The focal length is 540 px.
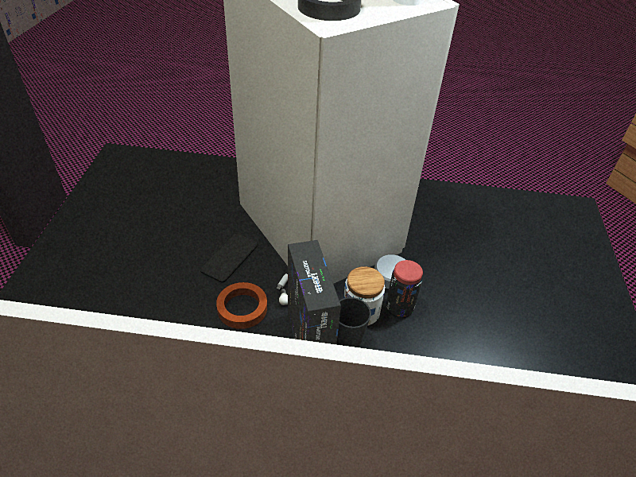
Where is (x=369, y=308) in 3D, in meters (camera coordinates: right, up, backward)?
(0.101, -0.139, -1.059)

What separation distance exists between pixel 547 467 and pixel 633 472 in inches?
3.99

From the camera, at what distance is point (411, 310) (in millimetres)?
1168

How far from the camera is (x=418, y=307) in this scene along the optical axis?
1.201 meters

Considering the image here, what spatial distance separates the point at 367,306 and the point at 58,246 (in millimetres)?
763

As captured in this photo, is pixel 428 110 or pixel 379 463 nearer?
pixel 379 463

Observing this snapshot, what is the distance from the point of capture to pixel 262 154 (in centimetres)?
115.7

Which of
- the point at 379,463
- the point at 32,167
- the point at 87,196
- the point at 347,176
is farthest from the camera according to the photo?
the point at 32,167

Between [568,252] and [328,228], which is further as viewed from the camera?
[568,252]

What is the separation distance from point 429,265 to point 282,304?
373 mm

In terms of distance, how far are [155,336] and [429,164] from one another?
2.436 metres

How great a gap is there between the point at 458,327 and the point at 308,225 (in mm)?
401

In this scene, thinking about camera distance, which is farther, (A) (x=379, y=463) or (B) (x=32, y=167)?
(B) (x=32, y=167)

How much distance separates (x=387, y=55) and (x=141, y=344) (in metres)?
0.593

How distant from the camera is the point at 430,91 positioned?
0.998 meters

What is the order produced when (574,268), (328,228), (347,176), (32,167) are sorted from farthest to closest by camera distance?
(32,167) → (574,268) → (328,228) → (347,176)

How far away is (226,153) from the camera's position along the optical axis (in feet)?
9.335

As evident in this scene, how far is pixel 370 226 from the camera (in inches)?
46.12

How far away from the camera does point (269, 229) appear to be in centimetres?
128.9

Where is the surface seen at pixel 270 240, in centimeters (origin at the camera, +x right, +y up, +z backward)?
(-11.6, -0.5, -131.3)

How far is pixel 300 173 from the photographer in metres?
1.023

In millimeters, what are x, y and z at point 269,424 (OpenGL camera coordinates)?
(-64, -246, -710)

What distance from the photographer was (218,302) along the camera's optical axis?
3.796 ft
